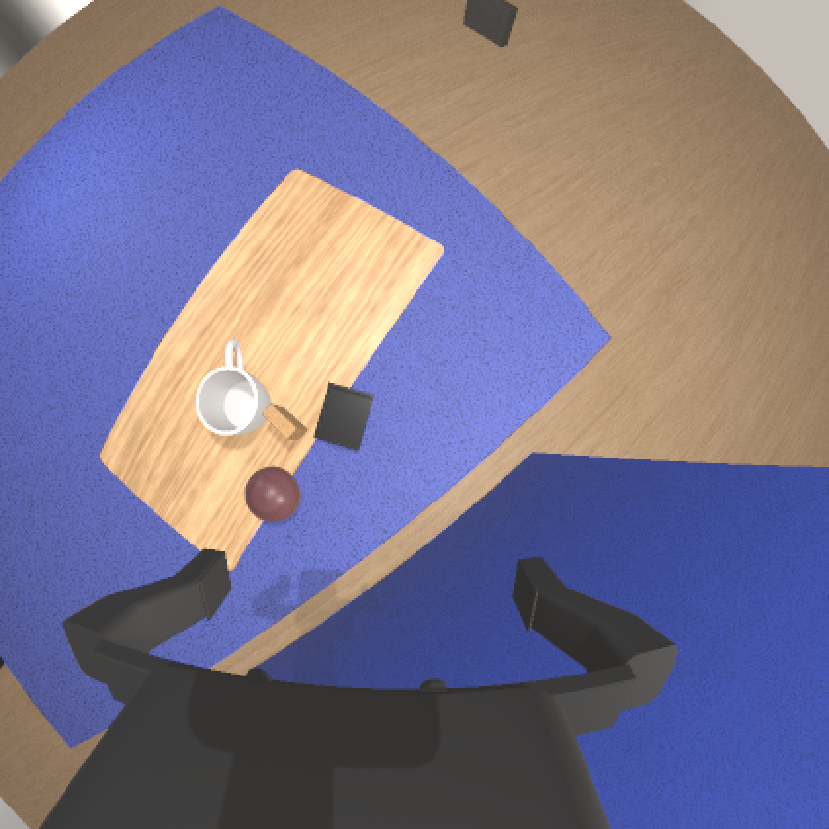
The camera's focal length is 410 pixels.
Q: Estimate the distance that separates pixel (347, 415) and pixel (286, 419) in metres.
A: 0.086
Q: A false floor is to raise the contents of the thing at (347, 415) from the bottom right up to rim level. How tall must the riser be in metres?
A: 0.008
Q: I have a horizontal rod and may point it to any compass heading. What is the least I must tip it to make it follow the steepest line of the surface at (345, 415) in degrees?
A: 0
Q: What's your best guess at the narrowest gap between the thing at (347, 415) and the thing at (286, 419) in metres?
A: 0.011
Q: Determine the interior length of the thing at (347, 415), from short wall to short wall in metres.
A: 0.064
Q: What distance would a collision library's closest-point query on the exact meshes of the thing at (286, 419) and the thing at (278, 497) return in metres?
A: 0.038
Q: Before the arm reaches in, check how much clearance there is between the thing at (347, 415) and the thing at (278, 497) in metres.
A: 0.052
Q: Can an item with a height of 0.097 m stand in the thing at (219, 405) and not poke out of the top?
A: No
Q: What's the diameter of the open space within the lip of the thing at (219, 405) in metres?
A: 0.070
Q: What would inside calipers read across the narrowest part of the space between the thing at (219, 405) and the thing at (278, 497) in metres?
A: 0.046
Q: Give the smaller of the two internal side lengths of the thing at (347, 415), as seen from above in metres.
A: 0.051
